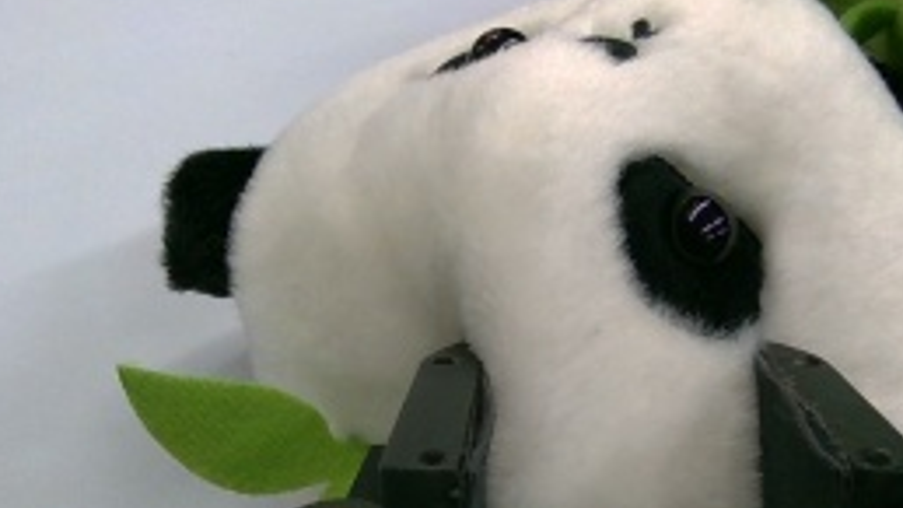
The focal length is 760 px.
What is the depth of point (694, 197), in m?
0.118
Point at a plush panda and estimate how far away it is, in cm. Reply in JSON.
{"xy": [631, 183], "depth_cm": 11.4}
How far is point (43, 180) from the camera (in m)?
0.191
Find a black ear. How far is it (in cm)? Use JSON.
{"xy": [211, 180], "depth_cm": 14.3}
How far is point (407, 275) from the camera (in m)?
0.120
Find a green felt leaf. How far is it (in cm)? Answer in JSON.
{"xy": [239, 432], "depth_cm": 12.3}
